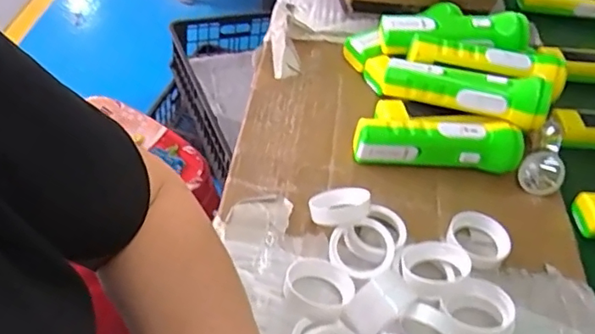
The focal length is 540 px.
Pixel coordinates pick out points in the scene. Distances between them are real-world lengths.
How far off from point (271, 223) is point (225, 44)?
110.6 cm

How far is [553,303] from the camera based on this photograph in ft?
1.466

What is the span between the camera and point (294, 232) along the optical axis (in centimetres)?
45.9

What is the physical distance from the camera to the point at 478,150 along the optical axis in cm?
51.3

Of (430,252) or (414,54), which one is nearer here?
(430,252)

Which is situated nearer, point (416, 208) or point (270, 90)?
point (416, 208)

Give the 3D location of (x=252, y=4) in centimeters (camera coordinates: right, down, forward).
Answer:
(-15.9, -56.9, 188.3)

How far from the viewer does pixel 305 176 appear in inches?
20.03

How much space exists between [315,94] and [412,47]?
11.6 cm

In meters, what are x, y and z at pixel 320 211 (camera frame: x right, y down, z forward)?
(0.019, 0.037, 0.449)

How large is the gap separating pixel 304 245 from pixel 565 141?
1.079ft

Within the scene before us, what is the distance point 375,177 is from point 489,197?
4.64 inches

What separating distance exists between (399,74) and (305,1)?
208 mm

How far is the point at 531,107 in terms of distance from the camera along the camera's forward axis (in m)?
0.500

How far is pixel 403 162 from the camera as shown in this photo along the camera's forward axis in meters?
0.524

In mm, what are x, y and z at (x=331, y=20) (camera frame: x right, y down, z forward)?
(43, -183, 672)

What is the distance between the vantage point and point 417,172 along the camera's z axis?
1.751 ft

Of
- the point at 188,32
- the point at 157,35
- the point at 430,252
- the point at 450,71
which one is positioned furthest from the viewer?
the point at 157,35

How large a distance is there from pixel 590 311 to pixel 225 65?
1.195 metres

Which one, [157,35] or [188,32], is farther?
[157,35]

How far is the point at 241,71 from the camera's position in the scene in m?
1.469

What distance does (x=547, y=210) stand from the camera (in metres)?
0.523

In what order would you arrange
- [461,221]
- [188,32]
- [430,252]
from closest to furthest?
[430,252], [461,221], [188,32]
